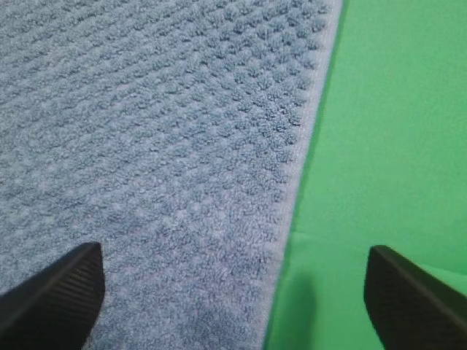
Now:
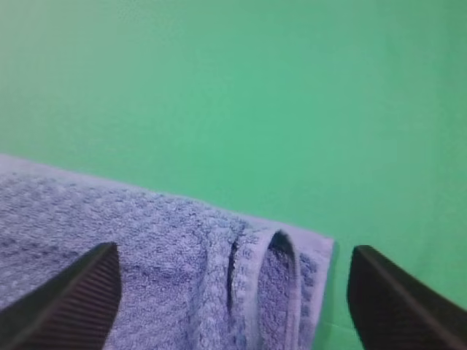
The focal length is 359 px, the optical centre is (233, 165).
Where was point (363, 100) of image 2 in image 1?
out of view
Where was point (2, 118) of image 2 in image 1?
out of view
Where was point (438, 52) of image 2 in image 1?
out of view
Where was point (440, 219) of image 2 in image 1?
out of view
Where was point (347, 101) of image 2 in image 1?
out of view
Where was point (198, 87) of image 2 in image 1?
out of view
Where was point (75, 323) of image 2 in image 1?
on the gripper
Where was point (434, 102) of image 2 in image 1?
out of view
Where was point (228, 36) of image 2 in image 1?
out of view
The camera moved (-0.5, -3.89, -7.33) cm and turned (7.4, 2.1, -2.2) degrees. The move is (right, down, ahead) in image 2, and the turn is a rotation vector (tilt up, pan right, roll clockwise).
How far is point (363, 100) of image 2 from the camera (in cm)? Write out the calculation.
Same point in image 1: out of view, so can't triangulate
Estimated depth ≈ 26.2 cm
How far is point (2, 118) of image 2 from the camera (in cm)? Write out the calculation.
Same point in image 1: out of view, so can't triangulate
Estimated depth ≈ 25.5 cm
